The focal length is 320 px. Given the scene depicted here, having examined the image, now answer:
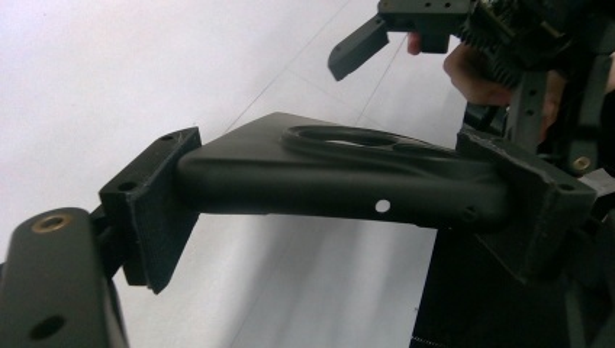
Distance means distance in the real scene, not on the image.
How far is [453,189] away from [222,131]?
21.7 cm

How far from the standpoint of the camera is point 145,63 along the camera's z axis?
276 millimetres

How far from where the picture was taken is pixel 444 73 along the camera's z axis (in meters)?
0.407

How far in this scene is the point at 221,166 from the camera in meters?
0.079

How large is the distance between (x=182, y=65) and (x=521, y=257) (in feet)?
0.960

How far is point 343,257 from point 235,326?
0.294 ft

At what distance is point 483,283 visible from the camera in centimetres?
25.7

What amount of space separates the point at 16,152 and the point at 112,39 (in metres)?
0.129

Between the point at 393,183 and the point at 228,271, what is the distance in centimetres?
16.2

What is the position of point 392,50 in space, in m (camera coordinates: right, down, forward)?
(0.110, -0.158, 0.400)

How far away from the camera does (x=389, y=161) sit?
82mm

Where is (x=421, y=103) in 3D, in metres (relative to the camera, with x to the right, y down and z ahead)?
(0.133, -0.081, 0.361)

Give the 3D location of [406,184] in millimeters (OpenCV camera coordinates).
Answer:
(24, 3, 76)

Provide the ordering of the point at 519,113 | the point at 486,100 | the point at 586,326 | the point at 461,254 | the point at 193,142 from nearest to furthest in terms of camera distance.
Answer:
the point at 586,326
the point at 193,142
the point at 519,113
the point at 486,100
the point at 461,254

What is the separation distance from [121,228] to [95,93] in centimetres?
22.8

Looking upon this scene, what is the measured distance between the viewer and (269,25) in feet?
1.155

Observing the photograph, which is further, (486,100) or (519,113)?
(486,100)

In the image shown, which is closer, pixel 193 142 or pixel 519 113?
pixel 193 142

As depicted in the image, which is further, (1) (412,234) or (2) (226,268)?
(1) (412,234)

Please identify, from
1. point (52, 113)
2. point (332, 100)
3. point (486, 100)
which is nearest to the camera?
point (486, 100)

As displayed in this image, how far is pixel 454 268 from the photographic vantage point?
0.858 feet

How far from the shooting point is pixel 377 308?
225 millimetres

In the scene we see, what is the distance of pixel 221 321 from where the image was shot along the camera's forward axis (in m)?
0.191
